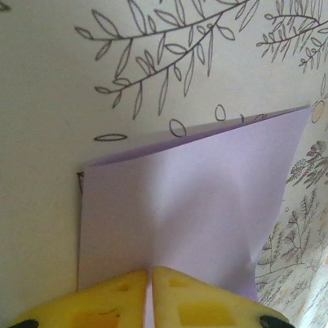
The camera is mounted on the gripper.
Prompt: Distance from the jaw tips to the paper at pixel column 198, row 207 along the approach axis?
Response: 0.012 meters in the pointing direction.

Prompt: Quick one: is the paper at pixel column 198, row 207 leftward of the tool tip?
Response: no

